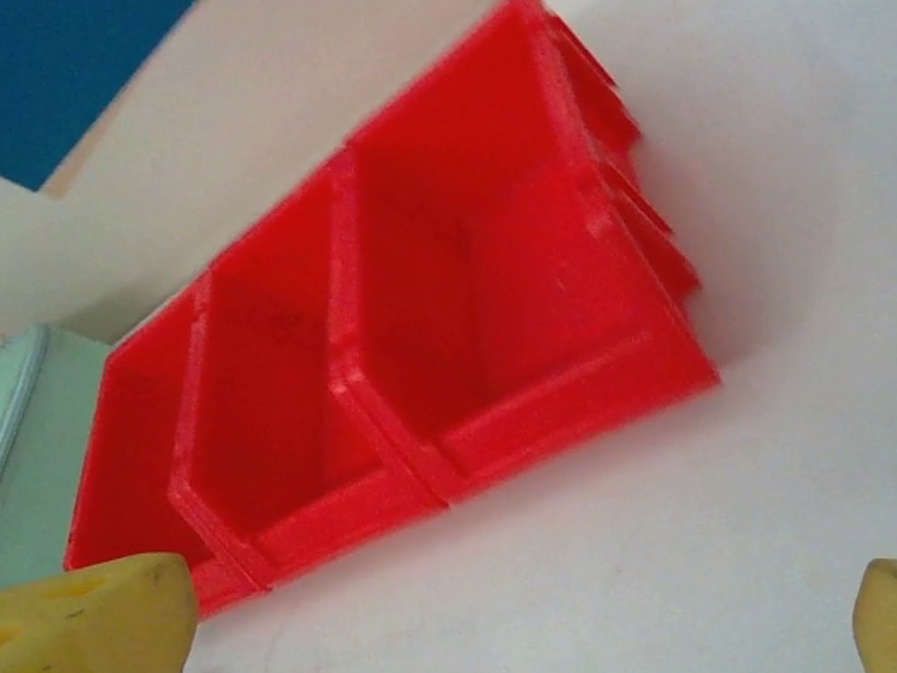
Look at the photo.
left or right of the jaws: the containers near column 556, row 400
Should be right.
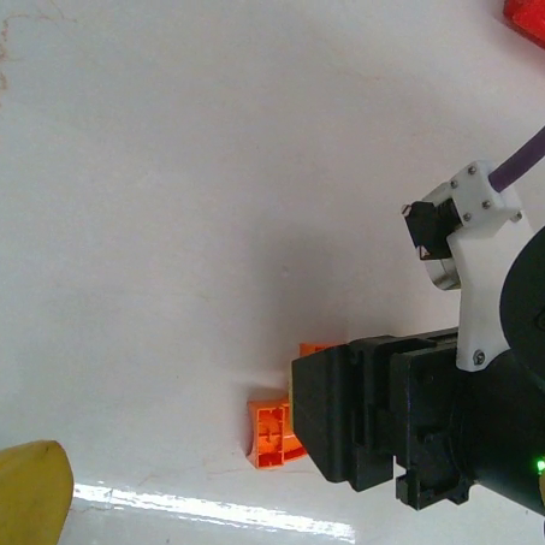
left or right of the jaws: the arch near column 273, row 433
Should be left.
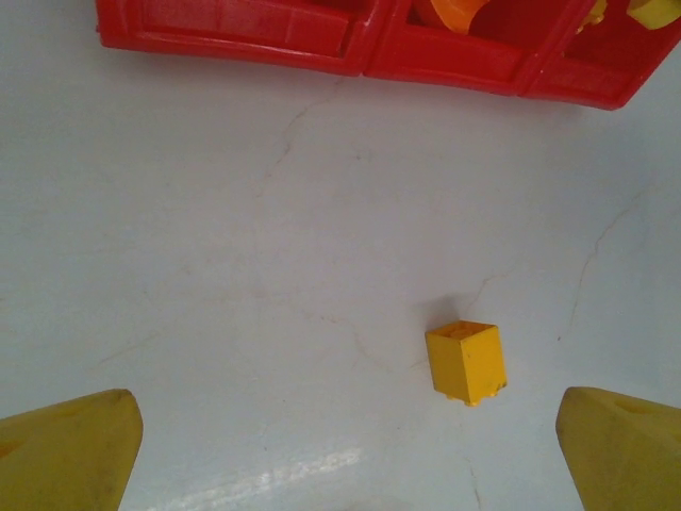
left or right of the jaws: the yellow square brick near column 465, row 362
Should be right.
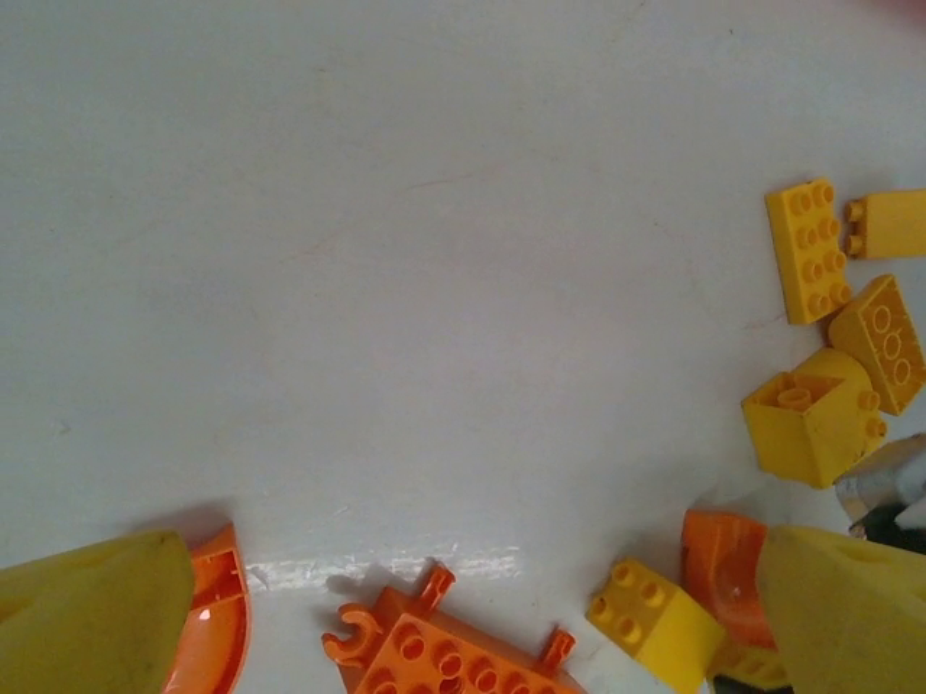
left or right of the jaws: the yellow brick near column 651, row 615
Should be right.
